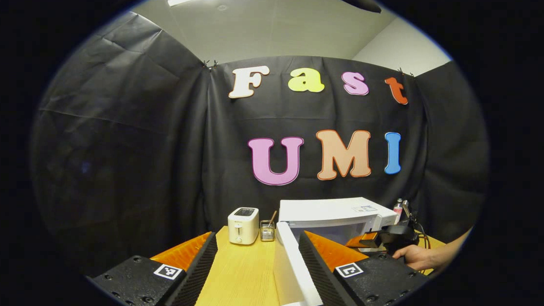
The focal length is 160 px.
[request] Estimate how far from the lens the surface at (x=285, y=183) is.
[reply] 82.2cm
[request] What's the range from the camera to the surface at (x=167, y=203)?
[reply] 54.2cm
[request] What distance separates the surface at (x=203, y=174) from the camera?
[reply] 86.6cm
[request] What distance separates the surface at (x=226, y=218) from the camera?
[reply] 84.1cm
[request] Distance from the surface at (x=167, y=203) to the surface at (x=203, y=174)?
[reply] 34.3cm
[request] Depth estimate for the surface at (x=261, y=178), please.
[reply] 84.4cm
